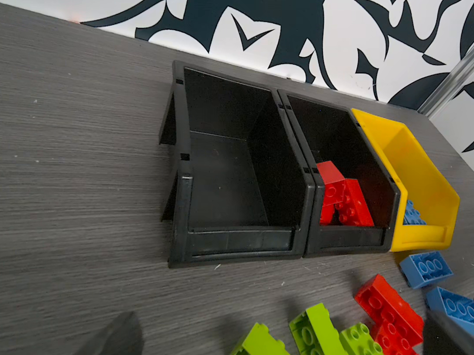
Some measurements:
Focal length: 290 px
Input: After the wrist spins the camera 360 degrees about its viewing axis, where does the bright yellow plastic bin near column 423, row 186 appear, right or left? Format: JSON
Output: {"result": "right"}
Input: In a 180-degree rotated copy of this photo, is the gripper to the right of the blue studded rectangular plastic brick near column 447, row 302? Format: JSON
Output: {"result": "yes"}
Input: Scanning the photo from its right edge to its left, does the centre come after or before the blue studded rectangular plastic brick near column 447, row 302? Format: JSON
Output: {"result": "after"}
